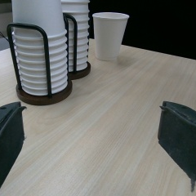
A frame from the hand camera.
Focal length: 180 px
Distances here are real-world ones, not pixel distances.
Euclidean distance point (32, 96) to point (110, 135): 142 mm
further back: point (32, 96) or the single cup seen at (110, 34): The single cup seen at (110, 34)
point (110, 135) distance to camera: 248 mm
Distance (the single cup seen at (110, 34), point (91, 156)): 305 mm
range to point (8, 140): 75 mm
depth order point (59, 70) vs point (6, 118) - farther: Point (59, 70)
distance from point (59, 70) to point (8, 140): 220 mm
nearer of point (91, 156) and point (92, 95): Point (91, 156)
